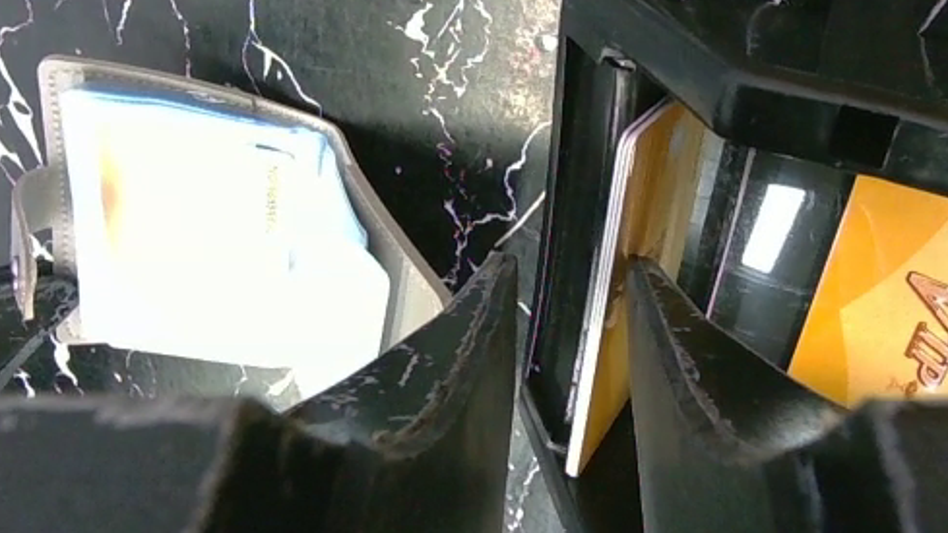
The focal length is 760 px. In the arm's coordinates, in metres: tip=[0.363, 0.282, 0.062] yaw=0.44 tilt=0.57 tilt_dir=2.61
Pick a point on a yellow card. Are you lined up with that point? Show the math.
Yellow card: at (945, 295)
Spot straight below the gripper: (576, 273)
Offset right in the picture ≈ 0.072 m
Offset up in the picture ≈ -0.018 m
Picture right, in the arm's axes = (cos(yaw), sin(yaw)) = (cos(0.44), sin(0.44)) = (0.905, 0.426)
Picture up, in the arm's axes = (-sin(yaw), cos(yaw)) = (-0.426, 0.905)
Move = offset right × picture right + offset up × picture up = 0.072 × (0.905, 0.426) + (-0.018) × (-0.426, 0.905) = (0.073, 0.014) m
Goal = tip + move = (0.363, 0.282) + (0.073, 0.014) = (0.436, 0.296) m
Distance to move = √(0.073² + 0.014²) = 0.074 m
Lined up (within 0.02 m)? 0.074 ≥ 0.02, so no
